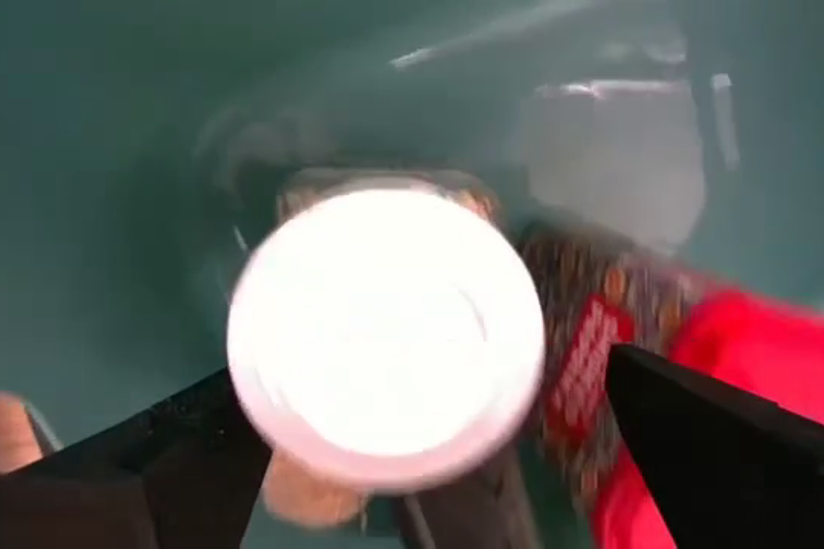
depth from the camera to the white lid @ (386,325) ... 6.7 cm
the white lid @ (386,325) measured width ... 4.4 cm
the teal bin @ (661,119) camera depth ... 16.6 cm
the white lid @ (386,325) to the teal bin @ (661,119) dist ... 14.6 cm
